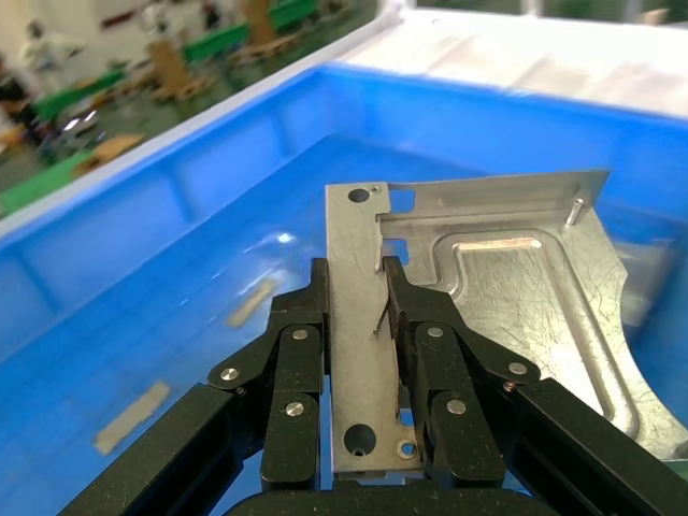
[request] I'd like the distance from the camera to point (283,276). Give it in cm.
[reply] Close to 34.5 cm.
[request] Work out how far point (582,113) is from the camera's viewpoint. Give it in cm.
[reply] About 35.5 cm from the camera.
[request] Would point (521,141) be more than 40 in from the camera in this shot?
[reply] no
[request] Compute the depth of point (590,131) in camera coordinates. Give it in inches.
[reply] Roughly 14.1 in from the viewpoint.
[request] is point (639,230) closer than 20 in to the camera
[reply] yes
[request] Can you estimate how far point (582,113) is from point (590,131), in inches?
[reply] I'd say 0.6 in.
